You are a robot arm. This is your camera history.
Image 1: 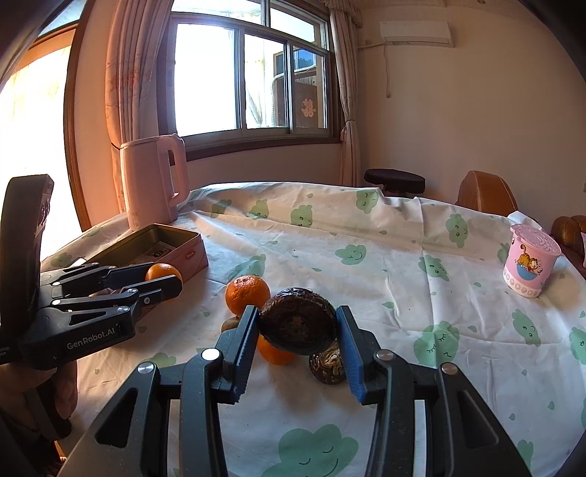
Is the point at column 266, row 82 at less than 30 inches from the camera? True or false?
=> False.
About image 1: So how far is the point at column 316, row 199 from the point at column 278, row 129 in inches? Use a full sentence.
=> The straight-line distance between the point at column 316, row 199 and the point at column 278, row 129 is 60 inches.
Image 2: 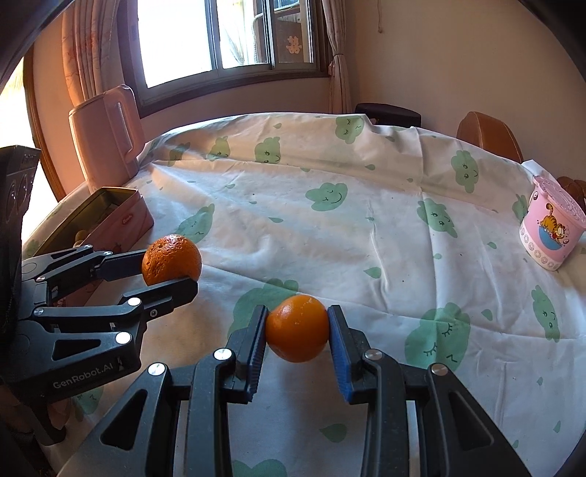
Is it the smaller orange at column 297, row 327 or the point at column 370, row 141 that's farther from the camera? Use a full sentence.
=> Of the smaller orange at column 297, row 327 and the point at column 370, row 141, the one sitting further away is the point at column 370, row 141.
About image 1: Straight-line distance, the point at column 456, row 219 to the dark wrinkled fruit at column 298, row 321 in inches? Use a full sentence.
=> The 3D distance between the point at column 456, row 219 and the dark wrinkled fruit at column 298, row 321 comes to 14 inches.
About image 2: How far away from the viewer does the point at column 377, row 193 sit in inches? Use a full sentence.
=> The depth of the point at column 377, row 193 is 10 inches.
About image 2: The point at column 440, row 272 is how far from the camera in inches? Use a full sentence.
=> Measured from the camera, the point at column 440, row 272 is 6 inches away.
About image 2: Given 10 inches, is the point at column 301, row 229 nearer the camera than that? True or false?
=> True.
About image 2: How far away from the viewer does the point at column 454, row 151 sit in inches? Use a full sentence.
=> The depth of the point at column 454, row 151 is 9 inches.
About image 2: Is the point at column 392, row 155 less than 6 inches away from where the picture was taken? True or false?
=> False.
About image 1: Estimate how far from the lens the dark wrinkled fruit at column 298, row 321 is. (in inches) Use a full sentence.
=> The dark wrinkled fruit at column 298, row 321 appears at a camera distance of 4 inches.
